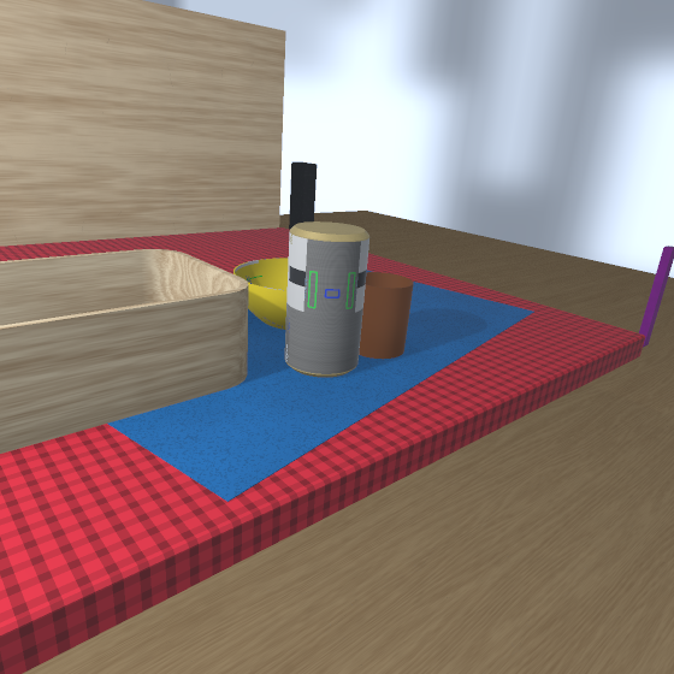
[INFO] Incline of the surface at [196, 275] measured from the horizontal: 90°
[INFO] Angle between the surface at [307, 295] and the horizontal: 90°
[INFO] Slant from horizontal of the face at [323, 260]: 90°
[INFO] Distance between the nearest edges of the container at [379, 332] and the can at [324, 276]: 0.9 cm
